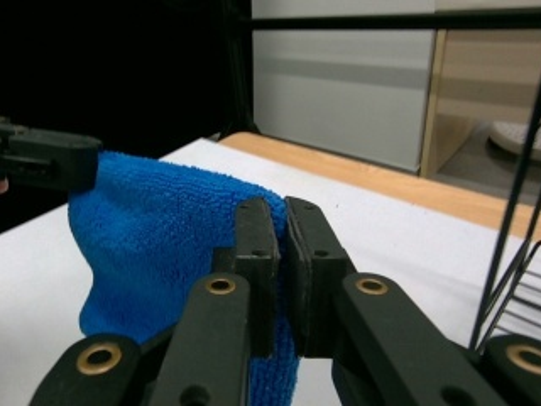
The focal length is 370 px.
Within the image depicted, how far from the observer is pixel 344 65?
1530mm

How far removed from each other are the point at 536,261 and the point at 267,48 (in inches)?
62.90

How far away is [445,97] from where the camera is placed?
139.9cm

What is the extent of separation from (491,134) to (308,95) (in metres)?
0.865

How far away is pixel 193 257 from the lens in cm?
13.4

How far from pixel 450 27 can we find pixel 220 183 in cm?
107.1

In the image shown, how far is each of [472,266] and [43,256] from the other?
0.481 metres

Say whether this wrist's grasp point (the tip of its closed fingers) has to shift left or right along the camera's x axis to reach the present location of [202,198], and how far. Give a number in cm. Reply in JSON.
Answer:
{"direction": "left", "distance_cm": 2.4}

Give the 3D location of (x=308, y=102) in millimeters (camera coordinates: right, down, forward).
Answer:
(173, -468, 1727)

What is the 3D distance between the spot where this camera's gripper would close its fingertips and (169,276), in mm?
58

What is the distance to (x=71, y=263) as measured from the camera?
0.419m

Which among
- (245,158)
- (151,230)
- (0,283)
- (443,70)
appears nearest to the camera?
(151,230)

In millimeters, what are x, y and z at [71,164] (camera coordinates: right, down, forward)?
(-97, -19, 172)

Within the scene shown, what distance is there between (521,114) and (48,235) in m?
1.419

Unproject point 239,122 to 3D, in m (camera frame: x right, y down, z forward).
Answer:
(-0.140, -0.352, 1.604)

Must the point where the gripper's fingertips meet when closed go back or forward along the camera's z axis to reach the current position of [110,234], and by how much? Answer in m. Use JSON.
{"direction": "forward", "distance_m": 0.053}

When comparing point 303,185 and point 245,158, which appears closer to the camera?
point 303,185

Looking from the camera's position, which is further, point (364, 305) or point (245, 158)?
point (245, 158)

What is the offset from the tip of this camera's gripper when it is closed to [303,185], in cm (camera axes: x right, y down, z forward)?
(4.5, -3.1, 40.6)

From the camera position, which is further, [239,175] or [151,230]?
[239,175]

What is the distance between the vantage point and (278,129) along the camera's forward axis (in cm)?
192.7

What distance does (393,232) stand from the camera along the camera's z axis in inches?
16.31

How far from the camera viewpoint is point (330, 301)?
0.248ft

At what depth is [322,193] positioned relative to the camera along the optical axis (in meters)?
0.494

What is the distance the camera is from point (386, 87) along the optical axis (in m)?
1.464

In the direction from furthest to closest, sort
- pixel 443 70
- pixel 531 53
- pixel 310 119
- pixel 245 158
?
pixel 310 119 → pixel 443 70 → pixel 531 53 → pixel 245 158

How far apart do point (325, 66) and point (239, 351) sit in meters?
1.671
